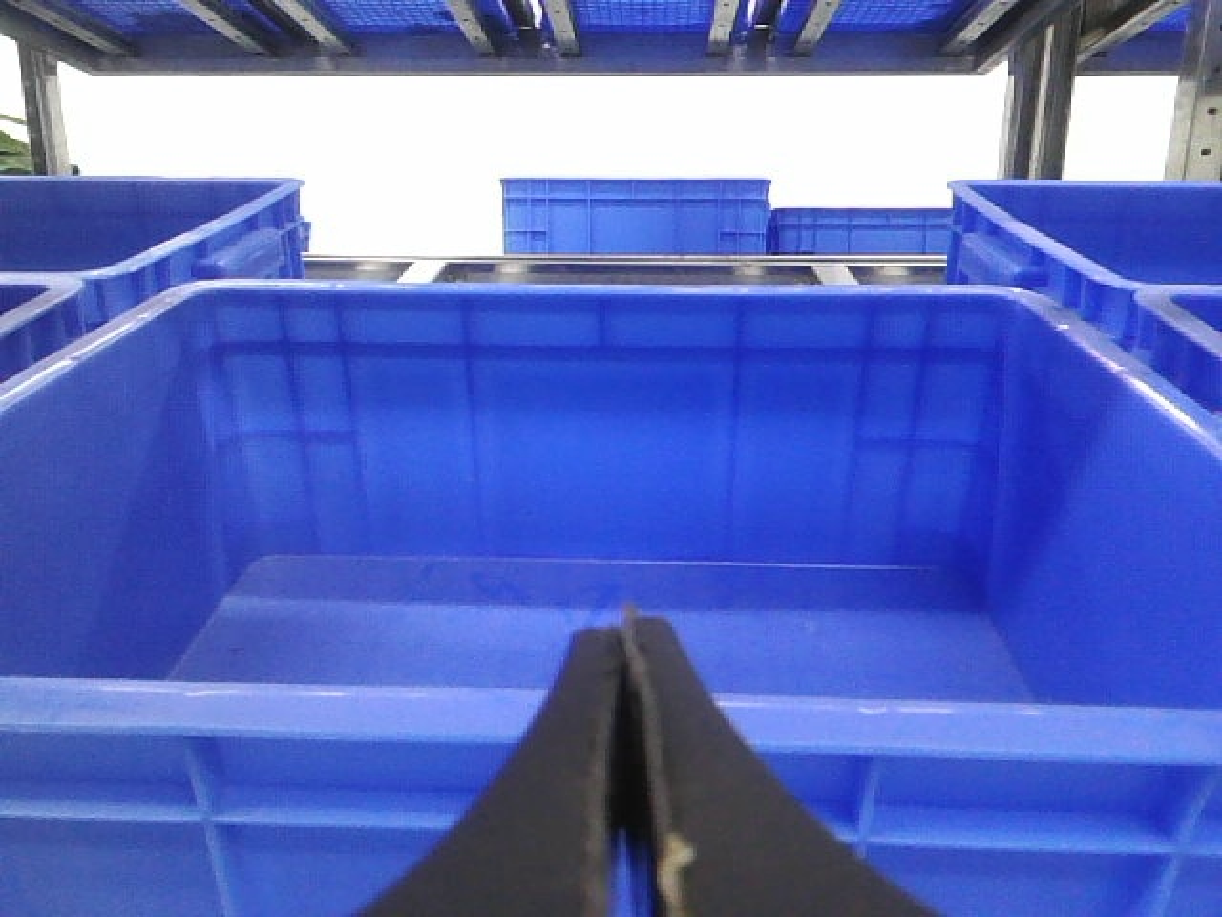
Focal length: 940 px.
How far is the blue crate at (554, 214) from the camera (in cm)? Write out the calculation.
True span ≈ 42.4 cm
Edges: (505, 215), (768, 215)
Span in pixels = 768 − 505 = 263 px
Depth = focal length × true span / span in pixels = 940 × 42.4 / 263 = 151.5 cm
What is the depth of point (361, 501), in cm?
52.1
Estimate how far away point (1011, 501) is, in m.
0.46
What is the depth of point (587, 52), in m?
2.08
